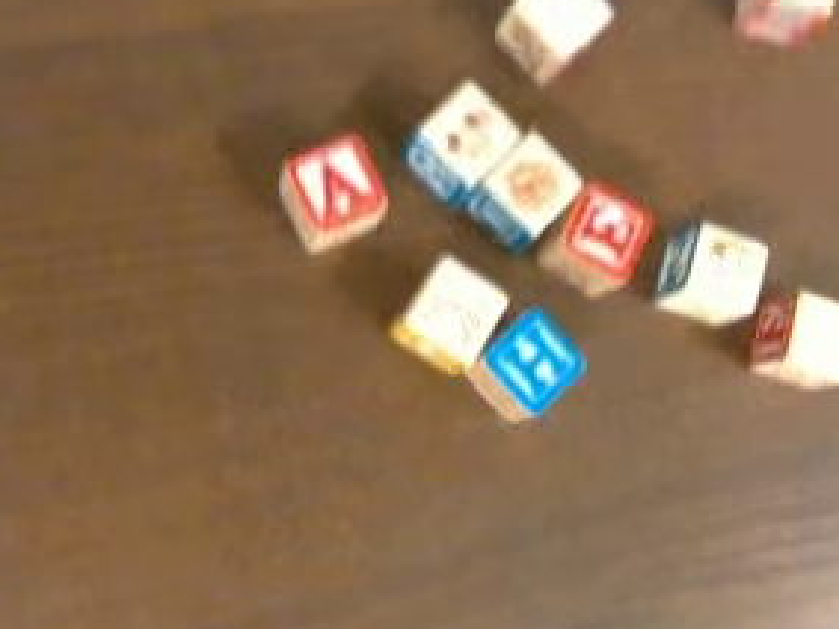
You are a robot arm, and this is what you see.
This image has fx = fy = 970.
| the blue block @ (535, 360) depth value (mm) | 363 |
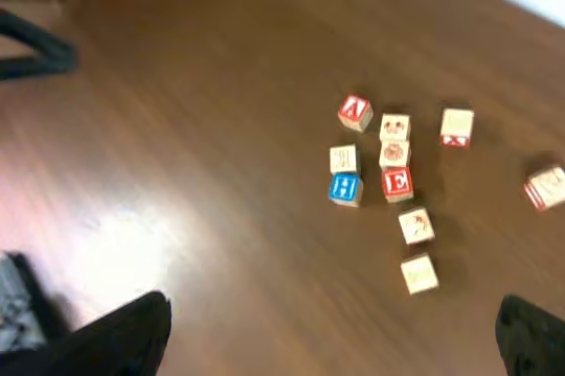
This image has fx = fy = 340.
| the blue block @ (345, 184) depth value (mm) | 389 |
